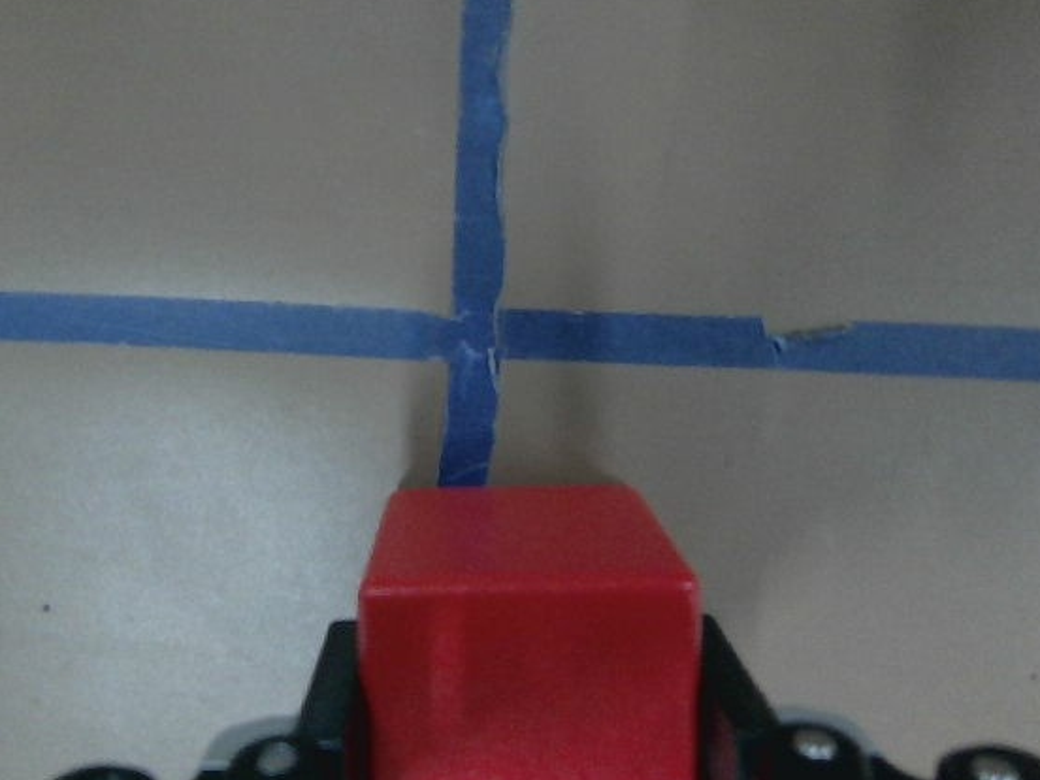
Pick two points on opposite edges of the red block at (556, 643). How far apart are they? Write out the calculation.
Actual size ≈ 5.1 cm
Edges: (360, 643), (699, 643)
Apparent size = 699 - 360 = 339 px
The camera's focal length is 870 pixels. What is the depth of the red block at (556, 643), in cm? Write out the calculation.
Depth = focal length · actual size / apparent size = 870 · 5.1 / 339 = 13.1 cm
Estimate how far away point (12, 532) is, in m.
0.18
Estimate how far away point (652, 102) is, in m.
0.16
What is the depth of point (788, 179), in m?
0.16
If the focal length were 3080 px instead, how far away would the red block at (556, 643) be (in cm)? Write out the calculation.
Depth = focal length · actual size / apparent size = 3080 · 5.1 / 339 = 46.3 cm
